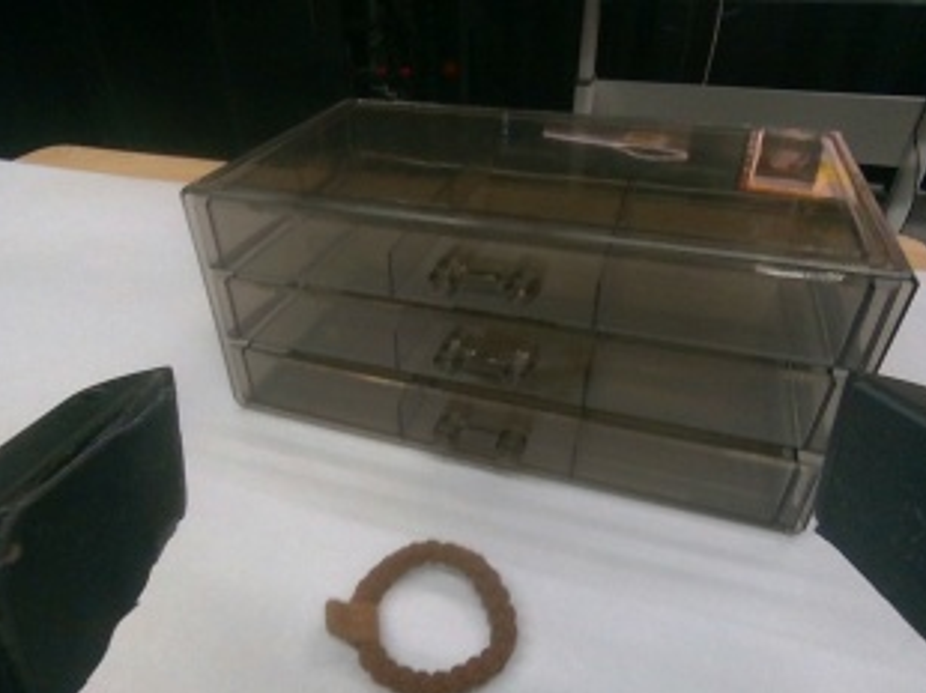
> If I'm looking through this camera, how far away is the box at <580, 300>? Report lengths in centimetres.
20.7cm
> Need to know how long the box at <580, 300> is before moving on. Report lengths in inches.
9.1in
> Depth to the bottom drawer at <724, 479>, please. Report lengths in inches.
8.9in
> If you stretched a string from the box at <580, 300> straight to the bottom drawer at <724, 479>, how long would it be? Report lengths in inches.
3.3in
